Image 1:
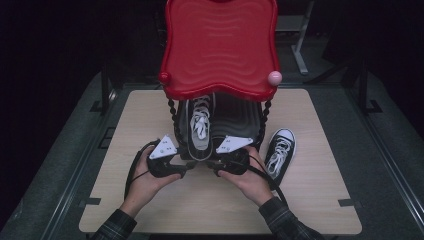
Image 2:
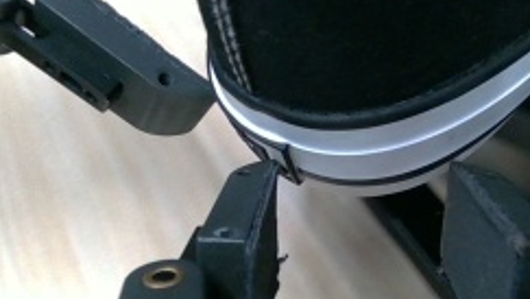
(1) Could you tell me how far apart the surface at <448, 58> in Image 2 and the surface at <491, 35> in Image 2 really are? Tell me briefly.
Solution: Just about 0.016 m.
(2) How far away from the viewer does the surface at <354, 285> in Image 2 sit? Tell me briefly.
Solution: Somewhere near 0.206 m.
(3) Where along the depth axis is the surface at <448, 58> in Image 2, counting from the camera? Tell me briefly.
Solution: About 0.101 m.
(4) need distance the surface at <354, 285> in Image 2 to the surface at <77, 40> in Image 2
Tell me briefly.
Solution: Somewhere around 0.152 m.
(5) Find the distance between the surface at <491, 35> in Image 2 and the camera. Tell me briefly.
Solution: The surface at <491, 35> in Image 2 sits about 0.107 m away.
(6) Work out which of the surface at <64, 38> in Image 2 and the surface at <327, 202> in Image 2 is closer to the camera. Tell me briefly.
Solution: The surface at <64, 38> in Image 2 is nearer.
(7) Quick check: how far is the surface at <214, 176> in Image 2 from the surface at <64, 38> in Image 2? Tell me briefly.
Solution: Roughly 0.145 m in a straight line.
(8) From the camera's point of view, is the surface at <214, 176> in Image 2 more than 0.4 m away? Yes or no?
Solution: No
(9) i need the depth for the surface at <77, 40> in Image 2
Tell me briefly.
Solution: 0.107 m, roughly.
